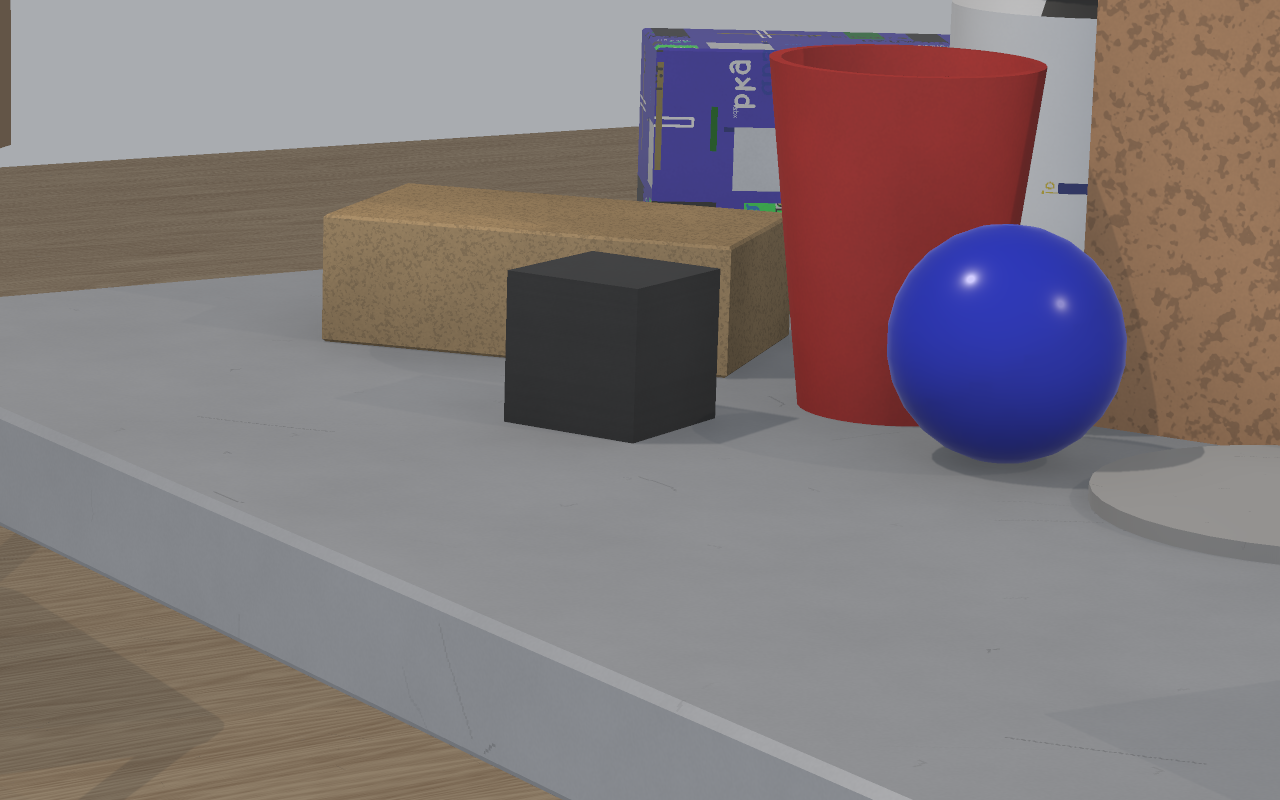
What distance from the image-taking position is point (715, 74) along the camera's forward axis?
3.626 ft

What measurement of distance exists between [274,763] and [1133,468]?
2.064 metres

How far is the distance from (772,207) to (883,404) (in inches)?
7.42

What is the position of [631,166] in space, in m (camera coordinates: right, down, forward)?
(-0.013, -0.370, 5.996)

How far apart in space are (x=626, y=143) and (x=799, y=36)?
5116mm

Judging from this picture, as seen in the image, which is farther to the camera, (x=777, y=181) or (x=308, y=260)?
(x=308, y=260)

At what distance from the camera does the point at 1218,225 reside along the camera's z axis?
0.919 meters

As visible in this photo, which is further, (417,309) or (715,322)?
(417,309)

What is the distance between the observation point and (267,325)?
1041 millimetres

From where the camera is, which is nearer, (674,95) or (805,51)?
(805,51)

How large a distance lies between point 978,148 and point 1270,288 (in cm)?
7.8

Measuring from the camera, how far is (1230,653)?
742mm

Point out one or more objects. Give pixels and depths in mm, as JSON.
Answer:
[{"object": "cube", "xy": [611, 345], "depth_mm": 908}, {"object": "cup", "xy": [886, 193], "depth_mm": 919}]

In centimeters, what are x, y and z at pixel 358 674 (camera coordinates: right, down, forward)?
(-5.9, 5.7, 79.2)

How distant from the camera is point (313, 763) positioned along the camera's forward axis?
9.493ft

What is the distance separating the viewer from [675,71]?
1.104 m

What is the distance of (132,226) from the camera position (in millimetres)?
5289

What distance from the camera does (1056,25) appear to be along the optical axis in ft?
3.356
